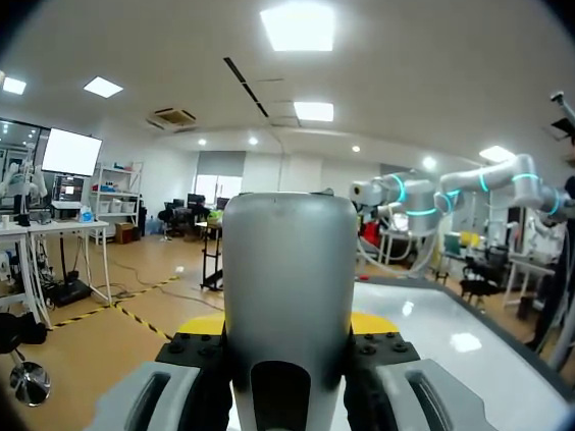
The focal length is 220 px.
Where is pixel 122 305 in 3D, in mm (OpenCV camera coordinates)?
(-1505, 800, 1413)

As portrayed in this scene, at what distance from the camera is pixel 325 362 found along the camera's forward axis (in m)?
0.068

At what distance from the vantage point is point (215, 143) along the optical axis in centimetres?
490.5

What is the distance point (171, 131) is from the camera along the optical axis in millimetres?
4342

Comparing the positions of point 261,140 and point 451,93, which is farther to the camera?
point 261,140

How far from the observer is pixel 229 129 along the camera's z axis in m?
4.186

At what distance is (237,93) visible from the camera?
2758 millimetres

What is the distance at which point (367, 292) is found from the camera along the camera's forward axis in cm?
63.0

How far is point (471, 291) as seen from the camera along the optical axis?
1571 millimetres

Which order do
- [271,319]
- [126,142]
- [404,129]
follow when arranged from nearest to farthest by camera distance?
[271,319] → [404,129] → [126,142]

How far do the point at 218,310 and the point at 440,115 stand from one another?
3787mm

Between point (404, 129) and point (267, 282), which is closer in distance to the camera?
point (267, 282)

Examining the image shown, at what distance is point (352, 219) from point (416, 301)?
66.8 centimetres

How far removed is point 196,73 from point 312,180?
11.268ft

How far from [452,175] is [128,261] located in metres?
3.681

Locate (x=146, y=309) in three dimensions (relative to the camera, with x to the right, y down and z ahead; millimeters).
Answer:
(-1273, 829, 1500)

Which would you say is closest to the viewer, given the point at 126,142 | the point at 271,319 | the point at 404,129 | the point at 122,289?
the point at 271,319

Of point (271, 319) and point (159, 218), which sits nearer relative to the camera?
point (271, 319)

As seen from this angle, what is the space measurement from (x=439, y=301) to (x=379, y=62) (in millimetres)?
2283

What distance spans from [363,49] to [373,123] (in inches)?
73.67

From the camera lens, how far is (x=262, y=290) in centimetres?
6.8

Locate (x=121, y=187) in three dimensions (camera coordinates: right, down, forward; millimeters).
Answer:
(-3646, -633, 3704)

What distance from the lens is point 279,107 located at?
10.585 ft
